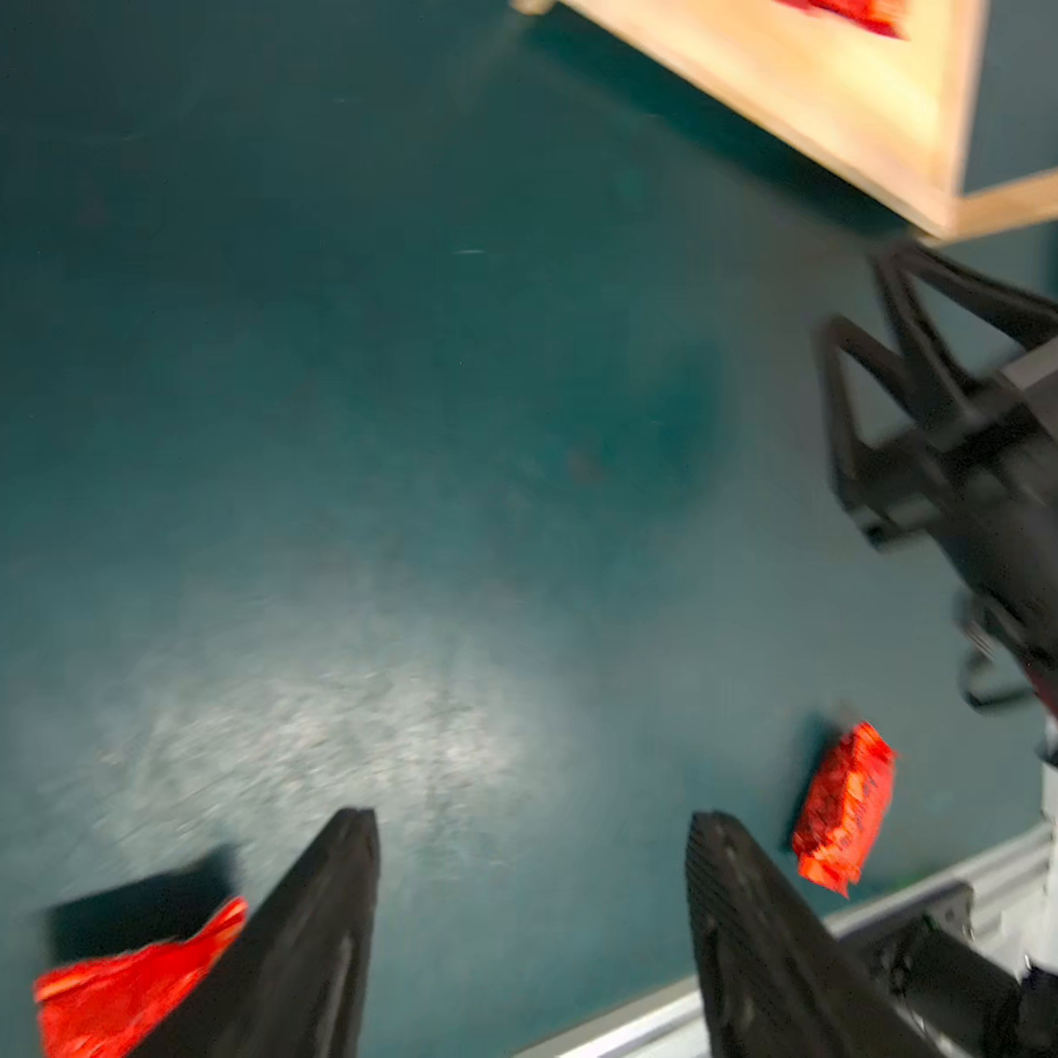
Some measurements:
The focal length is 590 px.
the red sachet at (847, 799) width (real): 49mm
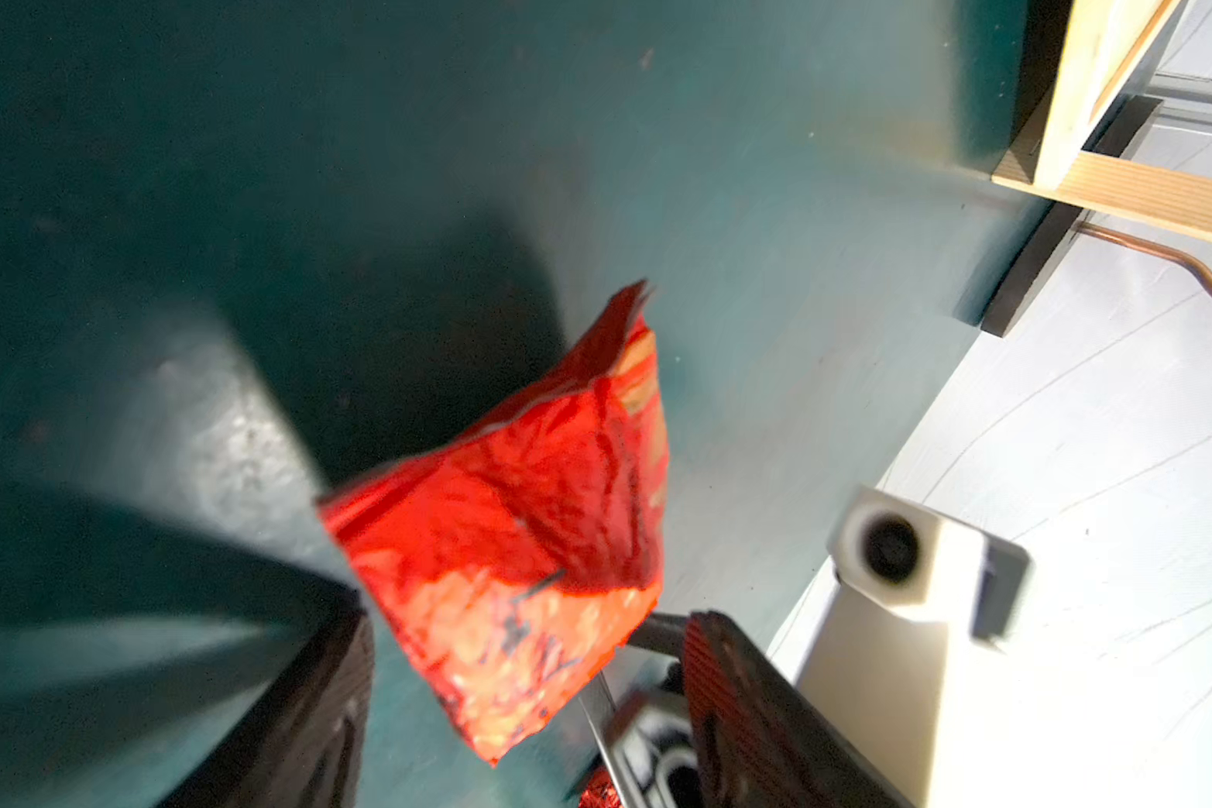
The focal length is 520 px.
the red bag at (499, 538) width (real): 51mm
